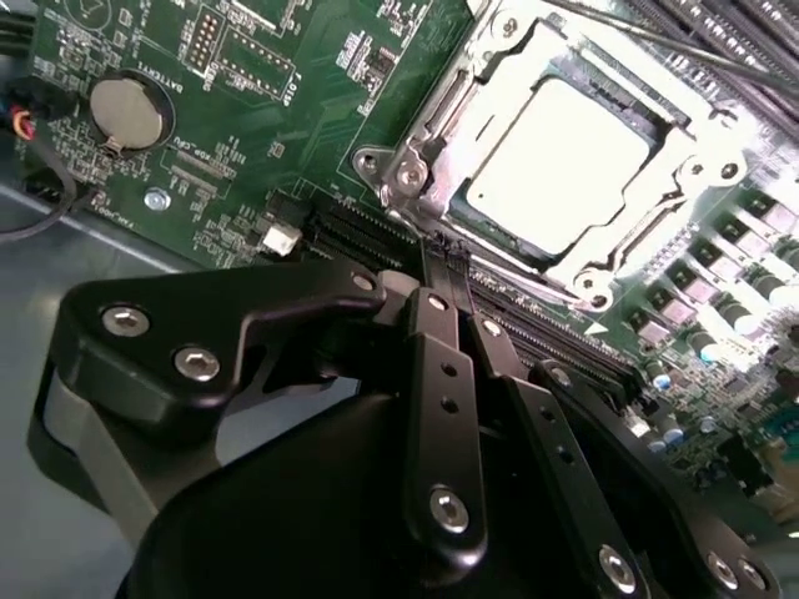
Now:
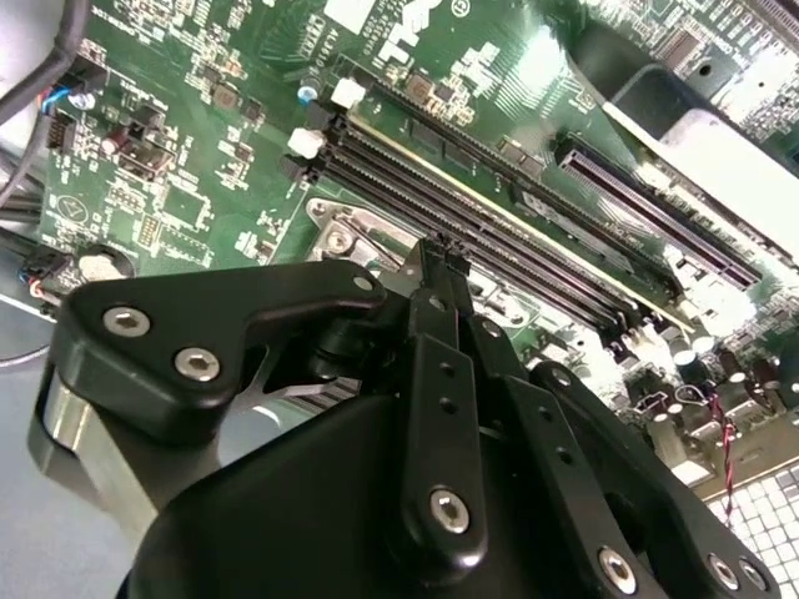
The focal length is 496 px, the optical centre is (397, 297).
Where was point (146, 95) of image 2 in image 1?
out of view
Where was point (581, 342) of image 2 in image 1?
out of view
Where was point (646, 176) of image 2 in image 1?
out of view
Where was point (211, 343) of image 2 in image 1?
on the gripper
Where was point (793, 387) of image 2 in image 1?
out of view
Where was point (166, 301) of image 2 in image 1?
on the gripper
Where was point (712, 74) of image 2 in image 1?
out of view
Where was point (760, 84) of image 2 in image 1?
out of view
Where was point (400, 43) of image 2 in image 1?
out of view
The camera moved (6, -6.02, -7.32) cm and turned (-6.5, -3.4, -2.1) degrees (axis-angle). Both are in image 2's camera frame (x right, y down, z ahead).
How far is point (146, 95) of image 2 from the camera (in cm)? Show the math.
Same point in image 1: out of view, so can't triangulate
Depth ≈ 16.6 cm
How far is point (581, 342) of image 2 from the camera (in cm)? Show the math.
Same point in image 1: out of view, so can't triangulate
Depth ≈ 21.7 cm
